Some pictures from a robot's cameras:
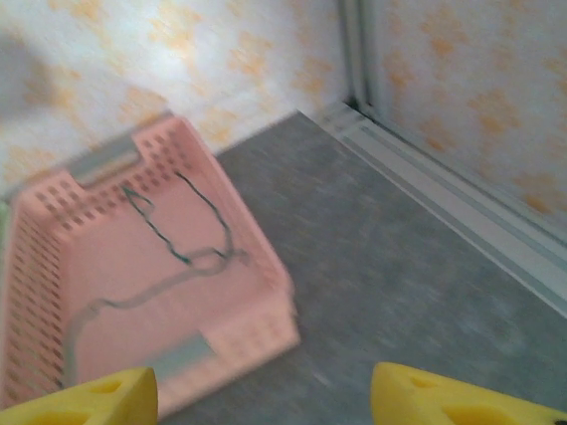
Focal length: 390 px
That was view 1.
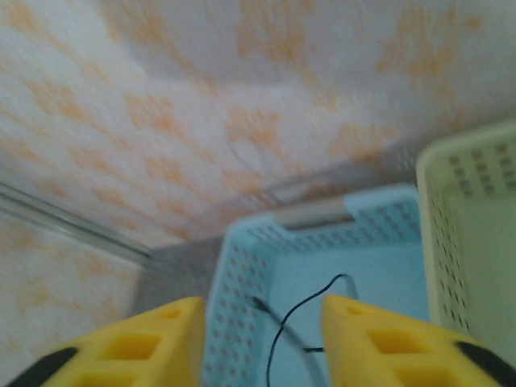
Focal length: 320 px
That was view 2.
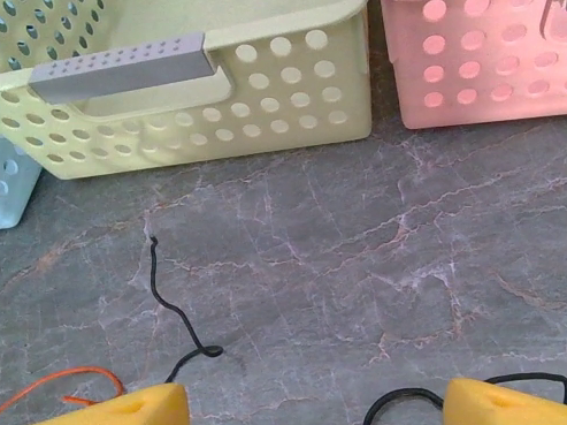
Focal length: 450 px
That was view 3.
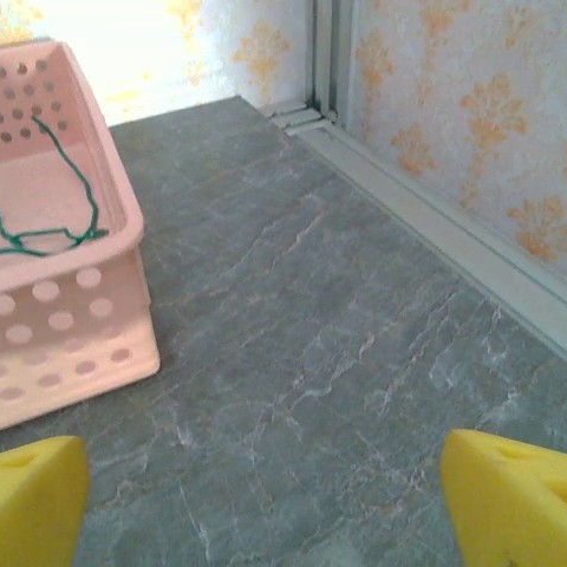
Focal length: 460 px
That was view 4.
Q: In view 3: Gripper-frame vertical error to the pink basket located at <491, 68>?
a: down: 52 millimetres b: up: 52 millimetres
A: b
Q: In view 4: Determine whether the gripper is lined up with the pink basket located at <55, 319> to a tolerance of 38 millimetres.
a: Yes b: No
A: b
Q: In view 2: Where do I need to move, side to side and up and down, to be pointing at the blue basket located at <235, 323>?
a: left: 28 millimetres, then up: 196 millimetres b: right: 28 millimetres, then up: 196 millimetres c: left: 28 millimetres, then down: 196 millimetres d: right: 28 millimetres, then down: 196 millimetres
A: c
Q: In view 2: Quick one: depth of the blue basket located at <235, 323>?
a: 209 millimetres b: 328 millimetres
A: b
